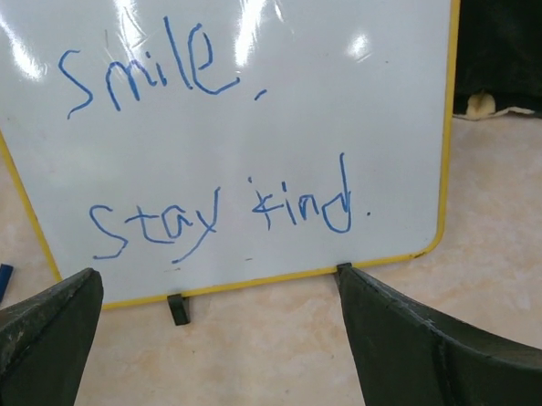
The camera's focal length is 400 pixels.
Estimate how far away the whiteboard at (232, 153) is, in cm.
31.8
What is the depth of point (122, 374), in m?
0.359
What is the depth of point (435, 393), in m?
0.080
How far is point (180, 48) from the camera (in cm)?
27.7
